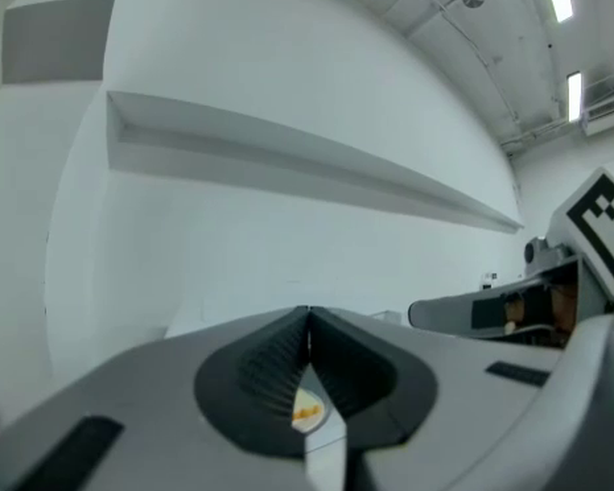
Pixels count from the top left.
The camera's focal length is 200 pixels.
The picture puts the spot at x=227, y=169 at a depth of 0.566 m.
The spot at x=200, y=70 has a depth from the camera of 0.375 m.
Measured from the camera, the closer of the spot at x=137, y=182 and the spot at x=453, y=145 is the spot at x=137, y=182.
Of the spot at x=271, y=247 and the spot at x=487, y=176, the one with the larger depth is the spot at x=487, y=176.
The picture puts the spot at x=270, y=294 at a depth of 0.603 m.
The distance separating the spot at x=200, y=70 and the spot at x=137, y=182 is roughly 0.358 m.
